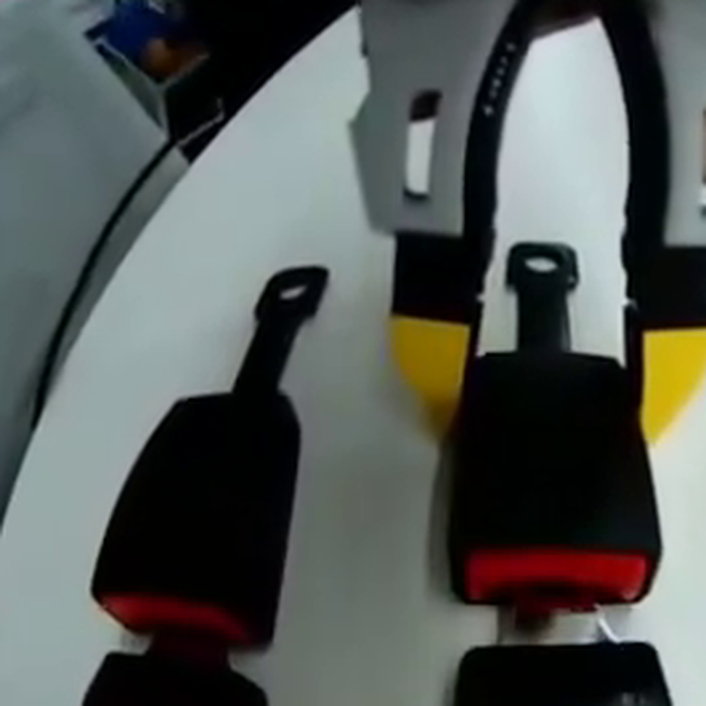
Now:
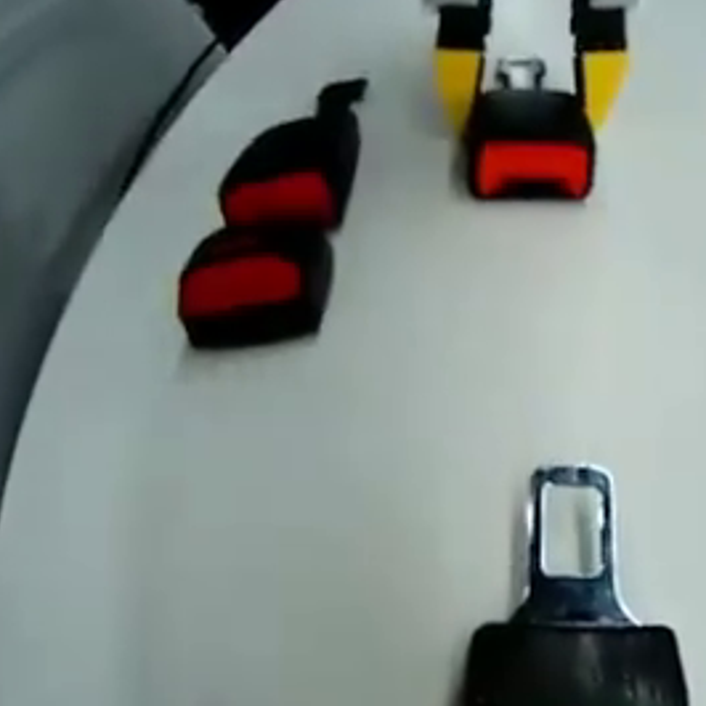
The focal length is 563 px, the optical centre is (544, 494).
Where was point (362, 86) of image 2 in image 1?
[320, 285]
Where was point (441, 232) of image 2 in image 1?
[413, 670]
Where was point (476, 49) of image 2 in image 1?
[463, 310]
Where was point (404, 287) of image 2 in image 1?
out of view
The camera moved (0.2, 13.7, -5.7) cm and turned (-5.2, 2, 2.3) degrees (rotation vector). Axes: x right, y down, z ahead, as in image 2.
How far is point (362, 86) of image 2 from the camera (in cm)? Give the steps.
Same point in image 1: (320, 285)
Lens distortion: too large to triangulate
Estimated depth: about 24.8 cm
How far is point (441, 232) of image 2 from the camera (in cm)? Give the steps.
Same point in image 1: (413, 670)
Lens distortion: too large to triangulate
Estimated depth: about 19.9 cm
